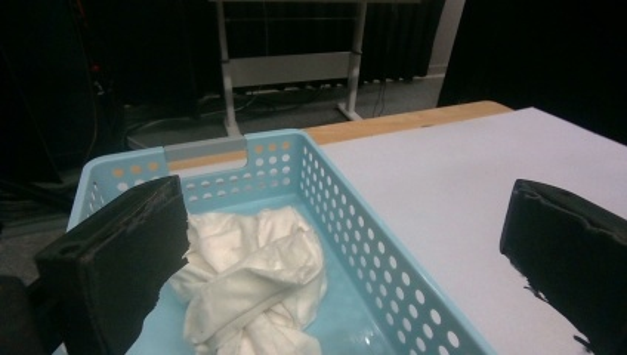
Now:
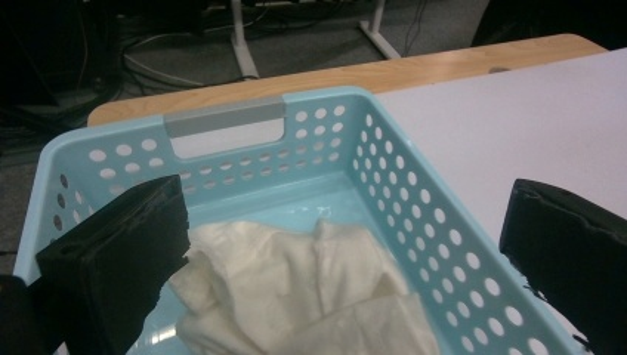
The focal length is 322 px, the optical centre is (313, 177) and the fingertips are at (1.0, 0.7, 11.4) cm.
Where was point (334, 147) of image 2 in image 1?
[286, 173]
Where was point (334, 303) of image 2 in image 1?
[265, 242]
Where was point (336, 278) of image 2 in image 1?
[268, 229]
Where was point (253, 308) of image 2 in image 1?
[215, 254]
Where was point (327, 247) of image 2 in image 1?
[264, 214]
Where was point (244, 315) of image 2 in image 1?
[209, 257]
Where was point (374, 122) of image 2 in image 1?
[308, 150]
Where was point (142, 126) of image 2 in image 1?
[149, 153]
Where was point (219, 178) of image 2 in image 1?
[200, 194]
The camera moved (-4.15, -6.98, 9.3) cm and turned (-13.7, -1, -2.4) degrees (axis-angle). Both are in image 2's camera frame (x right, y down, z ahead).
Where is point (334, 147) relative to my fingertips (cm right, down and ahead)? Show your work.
Same point in image 1: (286, 173)
Lens distortion: small
With the camera's turn undone = (286, 173) rotated by (13.7, 1, 2.4) degrees = (293, 93)
Disparity in y = 93 - 147 = -54 px
Pixels from centre = 93 - 177 = -84 px
Depth = (focal length * move down - pixels from centre * move ahead) / disparity = (322 * (-6.98) - (-84) * 9.3) / (-54) = (-2247.56 - (-781.2)) / (-54) = -1466.36 / (-54) = 27.2 cm
Right of the camera = (x - centre x) * depth / focal length = (334 - 313) * 27.2 / 322 = 1.8 cm
Down from the camera = (y - centre y) * depth / focal length = (147 - 177) * 27.2 / 322 = -2.5 cm
Offset = (right, down, depth) - fingertips = (1.8, -2.5, 27.2) - (1.0, 0.7, 11.4) = (0.8, -3.2, 15.8) cm
If I closed now, would that point be between the fingertips? no
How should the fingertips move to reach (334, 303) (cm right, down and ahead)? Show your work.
Same point in image 1: (265, 242)
Lens distortion: small
With the camera's turn undone = (265, 242) rotated by (13.7, 1, 2.4) degrees = (271, 162)
Disparity in y = 162 - 303 = -141 px
Pixels from centre = 162 - 177 = -15 px
Depth = (focal length * move down - pixels from centre * move ahead) / disparity = (322 * (-6.98) - (-15) * 9.3) / (-141) = (-2247.56 - (-139.5)) / (-141) = -2108.06 / (-141) = 15.0 cm
Right of the camera = (x - centre x) * depth / focal length = (334 - 313) * 15.0 / 322 = 1.0 cm
Down from the camera = (y - centre y) * depth / focal length = (303 - 177) * 15.0 / 322 = 5.9 cm
Offset = (right, down, depth) - fingertips = (1.0, 5.9, 15.0) - (1.0, 0.7, 11.4) = (0.0, 5.2, 3.6) cm
If I closed now, would that point be between the fingertips? no
